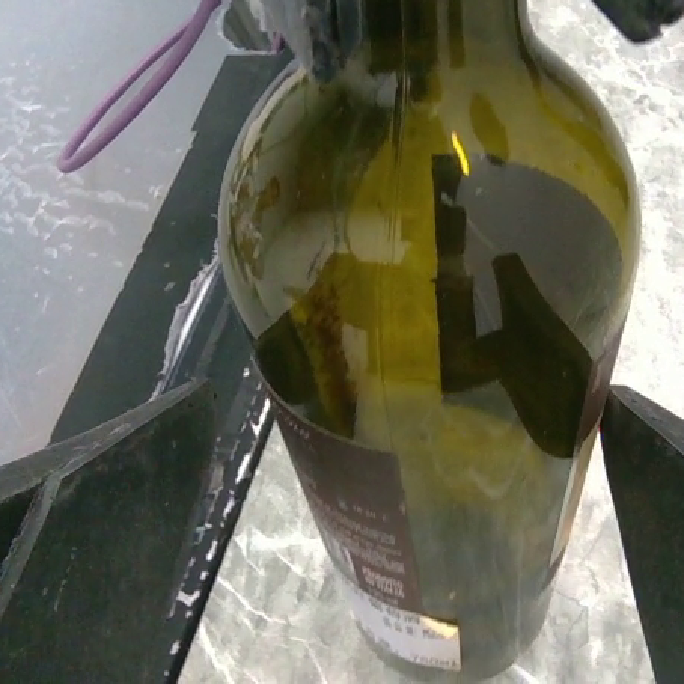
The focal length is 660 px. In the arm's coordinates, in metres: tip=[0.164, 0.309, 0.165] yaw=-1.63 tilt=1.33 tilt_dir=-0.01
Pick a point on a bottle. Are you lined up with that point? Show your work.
Bottle: pixel (428, 217)
Going straight down, the gripper lands at: (403, 401)
Error right in the image ~ 0.020 m
Error up in the image ~ 0.000 m
Image right, in the arm's axes = (cos(yaw), sin(yaw)) = (cos(-1.63), sin(-1.63)) = (-0.059, -0.998)
Image up, in the arm's axes = (-sin(yaw), cos(yaw)) = (0.998, -0.059)
Move = error right * image right + error up * image up = 0.020 * (-0.059, -0.998) + 0.000 * (0.998, -0.059) = (-0.001, -0.020) m
New position = tip + move = (0.164, 0.309) + (-0.001, -0.020) = (0.163, 0.289) m
Distance to move = sqrt((-0.001)**2 + (-0.020)**2) = 0.02002 m
Lined up (within 0.02 m)? 0.02002 >= 0.02, so no
